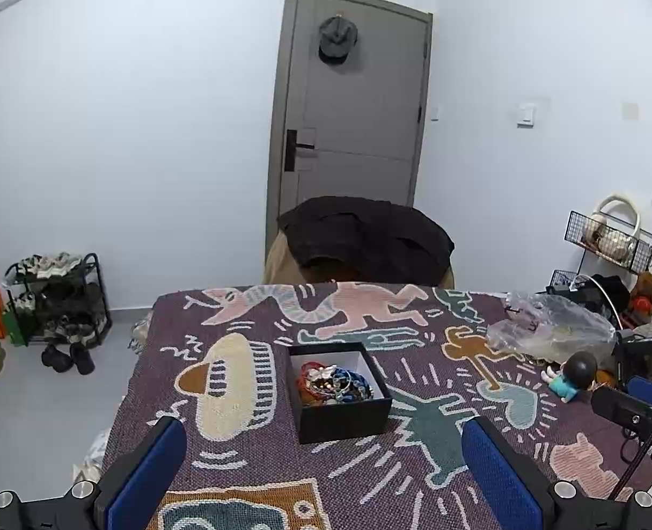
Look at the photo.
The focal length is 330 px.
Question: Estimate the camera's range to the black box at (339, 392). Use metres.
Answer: Around 0.367 m.

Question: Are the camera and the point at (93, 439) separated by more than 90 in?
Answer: No.

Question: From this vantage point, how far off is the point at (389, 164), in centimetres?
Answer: Around 191.0 cm.

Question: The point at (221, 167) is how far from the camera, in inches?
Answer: Around 66.2 in.

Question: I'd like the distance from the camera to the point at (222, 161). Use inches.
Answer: Around 65.9 in.

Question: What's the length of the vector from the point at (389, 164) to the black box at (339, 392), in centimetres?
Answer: Around 175.8 cm.

